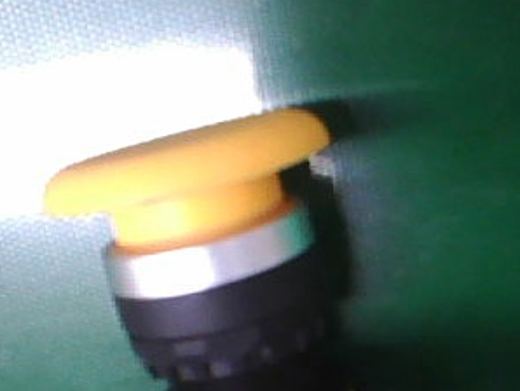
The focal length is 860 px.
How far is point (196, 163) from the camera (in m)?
0.108
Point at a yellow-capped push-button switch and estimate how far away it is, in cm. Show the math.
Location: (201, 185)
Endpoints: (177, 134), (205, 242)
Size in pixels = sqrt((205 - 177)^2 + (242 - 134)^2) = 112 px
Real size: about 1.4 cm
Distance from the camera = focal length * real size / size in pixels = 860 * 1.4 / 112 = 10.8 cm
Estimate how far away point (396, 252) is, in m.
0.138
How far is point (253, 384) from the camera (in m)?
0.118
